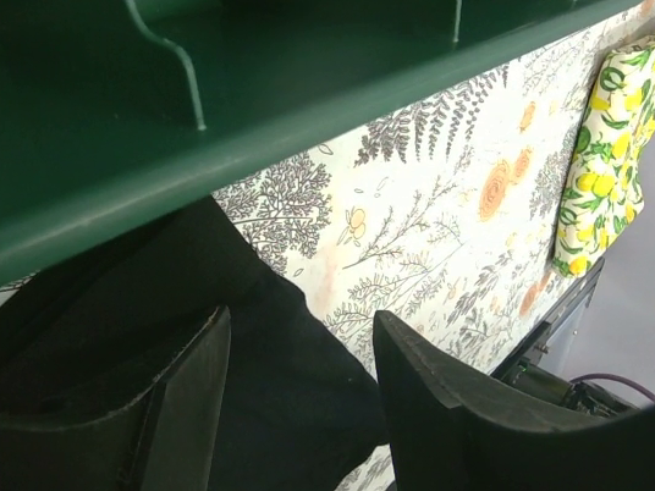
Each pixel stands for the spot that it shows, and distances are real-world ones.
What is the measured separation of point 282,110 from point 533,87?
310 millimetres

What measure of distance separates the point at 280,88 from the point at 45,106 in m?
0.04

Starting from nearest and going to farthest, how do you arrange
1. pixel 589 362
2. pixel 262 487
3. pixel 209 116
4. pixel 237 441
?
pixel 209 116 → pixel 237 441 → pixel 262 487 → pixel 589 362

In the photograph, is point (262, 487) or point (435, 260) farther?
point (435, 260)

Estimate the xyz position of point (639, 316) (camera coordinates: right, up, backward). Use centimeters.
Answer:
(46.6, -10.7, -72.9)

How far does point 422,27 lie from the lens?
9.5cm

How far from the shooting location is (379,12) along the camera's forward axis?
99 mm

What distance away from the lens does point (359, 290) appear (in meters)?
0.25

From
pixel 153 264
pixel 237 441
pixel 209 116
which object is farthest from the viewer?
pixel 237 441

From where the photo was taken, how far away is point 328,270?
0.23 metres

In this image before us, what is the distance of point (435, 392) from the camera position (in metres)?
0.08

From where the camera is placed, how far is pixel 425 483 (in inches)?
3.38

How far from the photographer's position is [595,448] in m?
0.04

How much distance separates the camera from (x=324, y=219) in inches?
8.25

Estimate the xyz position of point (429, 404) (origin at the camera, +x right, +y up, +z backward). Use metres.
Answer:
(0.018, -0.028, -0.084)

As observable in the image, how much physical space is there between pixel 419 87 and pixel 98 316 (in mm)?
104

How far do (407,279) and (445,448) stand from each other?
216 millimetres

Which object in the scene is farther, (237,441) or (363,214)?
(363,214)

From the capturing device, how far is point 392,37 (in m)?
0.10

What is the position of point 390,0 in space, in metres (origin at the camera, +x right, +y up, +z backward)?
(0.012, 0.048, -0.097)

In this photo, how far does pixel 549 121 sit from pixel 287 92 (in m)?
0.35

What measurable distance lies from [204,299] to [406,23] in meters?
0.10
